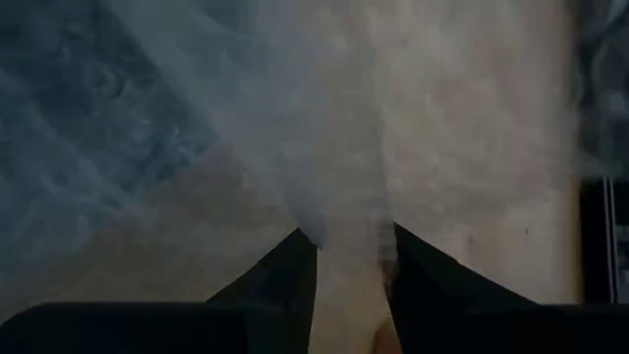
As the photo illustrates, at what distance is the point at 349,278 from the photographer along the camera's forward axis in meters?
0.188

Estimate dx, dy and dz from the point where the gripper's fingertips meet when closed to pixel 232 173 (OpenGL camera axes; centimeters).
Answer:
(-5.3, 2.1, -5.4)

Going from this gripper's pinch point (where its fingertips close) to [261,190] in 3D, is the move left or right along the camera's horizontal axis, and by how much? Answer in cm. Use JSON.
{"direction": "left", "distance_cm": 3.9}

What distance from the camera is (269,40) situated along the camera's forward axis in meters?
0.179

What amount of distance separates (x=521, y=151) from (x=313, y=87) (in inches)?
8.03

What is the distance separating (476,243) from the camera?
242 mm

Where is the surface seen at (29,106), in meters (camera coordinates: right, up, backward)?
(-0.114, 0.029, -0.126)

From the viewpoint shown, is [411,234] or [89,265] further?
[89,265]

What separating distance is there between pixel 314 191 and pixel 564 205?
0.267m

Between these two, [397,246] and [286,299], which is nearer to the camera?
[286,299]

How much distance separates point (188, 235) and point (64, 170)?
57 millimetres

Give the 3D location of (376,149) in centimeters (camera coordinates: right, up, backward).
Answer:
(3.9, 1.8, -20.6)

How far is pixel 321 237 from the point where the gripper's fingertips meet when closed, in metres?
0.076

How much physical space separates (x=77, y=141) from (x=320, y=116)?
0.120 metres

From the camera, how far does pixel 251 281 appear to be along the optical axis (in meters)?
0.063

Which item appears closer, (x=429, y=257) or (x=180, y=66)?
(x=429, y=257)

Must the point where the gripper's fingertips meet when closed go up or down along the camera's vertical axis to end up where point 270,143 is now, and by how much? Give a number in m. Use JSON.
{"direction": "up", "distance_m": 0.038}

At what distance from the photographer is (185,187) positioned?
0.152 metres

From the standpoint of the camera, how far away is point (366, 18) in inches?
8.35

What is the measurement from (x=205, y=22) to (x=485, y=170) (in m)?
0.224

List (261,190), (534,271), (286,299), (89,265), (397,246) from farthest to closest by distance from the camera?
1. (534,271)
2. (261,190)
3. (89,265)
4. (397,246)
5. (286,299)

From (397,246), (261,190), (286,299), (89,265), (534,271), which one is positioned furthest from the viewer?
(534,271)

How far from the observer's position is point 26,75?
0.413 ft

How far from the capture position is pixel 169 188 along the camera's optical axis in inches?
5.86

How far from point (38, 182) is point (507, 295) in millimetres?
163

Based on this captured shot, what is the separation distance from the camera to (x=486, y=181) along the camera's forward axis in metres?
0.254

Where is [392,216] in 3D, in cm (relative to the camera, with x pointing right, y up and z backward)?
(4.9, -2.5, -20.7)
